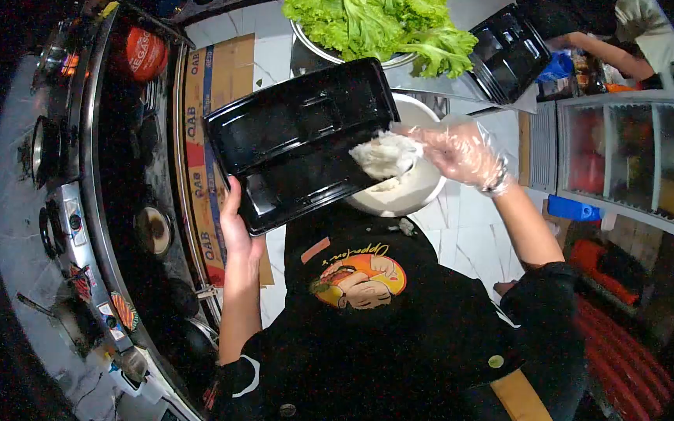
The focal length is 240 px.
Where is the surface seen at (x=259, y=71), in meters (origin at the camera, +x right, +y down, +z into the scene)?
(-0.444, -0.769, 1.120)

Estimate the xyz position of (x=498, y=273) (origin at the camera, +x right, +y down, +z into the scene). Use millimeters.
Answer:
(1118, 446, 1346)

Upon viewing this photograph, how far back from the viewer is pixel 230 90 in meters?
1.13

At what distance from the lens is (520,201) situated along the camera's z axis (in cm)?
25.4

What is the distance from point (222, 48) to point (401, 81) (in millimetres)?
1215

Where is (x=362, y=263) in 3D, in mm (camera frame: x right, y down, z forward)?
(34, 71, 313)

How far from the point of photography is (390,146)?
10.17 inches

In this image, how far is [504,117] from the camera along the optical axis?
1.17 m

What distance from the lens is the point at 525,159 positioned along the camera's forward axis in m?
1.17

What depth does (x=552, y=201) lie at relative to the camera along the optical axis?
115.3 centimetres

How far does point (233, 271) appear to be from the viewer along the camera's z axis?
0.31m

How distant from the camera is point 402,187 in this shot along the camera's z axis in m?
0.68

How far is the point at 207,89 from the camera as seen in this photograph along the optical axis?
111.4cm

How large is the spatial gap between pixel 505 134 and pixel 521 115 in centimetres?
19.1
